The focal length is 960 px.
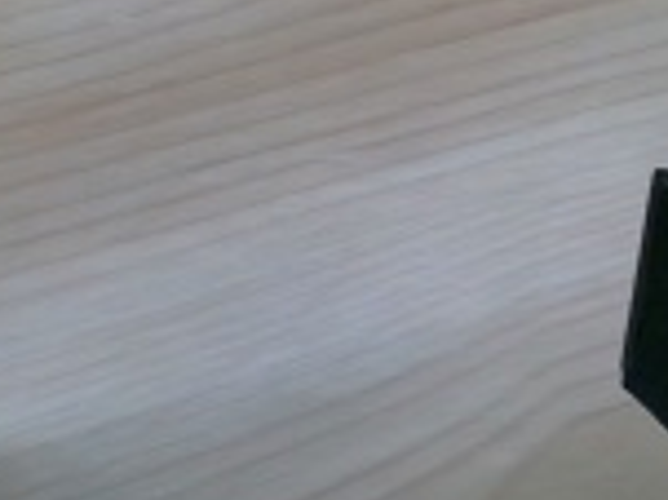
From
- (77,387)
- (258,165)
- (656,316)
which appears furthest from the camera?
(258,165)

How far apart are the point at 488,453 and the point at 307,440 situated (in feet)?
0.08

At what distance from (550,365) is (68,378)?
0.07 m

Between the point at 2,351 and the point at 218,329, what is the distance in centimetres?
3.1

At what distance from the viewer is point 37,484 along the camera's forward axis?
0.12 meters

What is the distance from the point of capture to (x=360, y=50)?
16.4cm

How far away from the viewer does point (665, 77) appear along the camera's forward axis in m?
0.17

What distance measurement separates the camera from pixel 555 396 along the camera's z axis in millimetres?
143

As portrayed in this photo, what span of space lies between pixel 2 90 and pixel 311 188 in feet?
0.17

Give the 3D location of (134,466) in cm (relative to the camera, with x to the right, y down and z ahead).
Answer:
(-2.7, 2.9, 12.7)

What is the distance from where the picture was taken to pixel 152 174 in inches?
5.76

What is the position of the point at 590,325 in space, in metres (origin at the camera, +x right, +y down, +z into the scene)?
(0.036, 0.010, 0.148)

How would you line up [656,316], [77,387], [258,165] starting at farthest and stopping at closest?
[258,165] > [77,387] > [656,316]

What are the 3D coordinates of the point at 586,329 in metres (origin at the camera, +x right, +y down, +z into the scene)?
(0.035, 0.011, 0.148)

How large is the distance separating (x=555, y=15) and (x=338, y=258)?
64 mm

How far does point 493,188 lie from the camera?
0.512 feet

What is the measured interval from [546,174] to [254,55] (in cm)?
5.0

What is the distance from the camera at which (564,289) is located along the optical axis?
15.0 cm

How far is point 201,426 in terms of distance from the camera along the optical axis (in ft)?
0.43

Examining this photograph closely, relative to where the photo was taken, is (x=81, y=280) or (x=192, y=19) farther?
(x=192, y=19)

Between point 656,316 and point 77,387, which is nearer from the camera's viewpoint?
point 656,316

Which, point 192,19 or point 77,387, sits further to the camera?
point 192,19

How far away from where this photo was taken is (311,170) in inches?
5.97
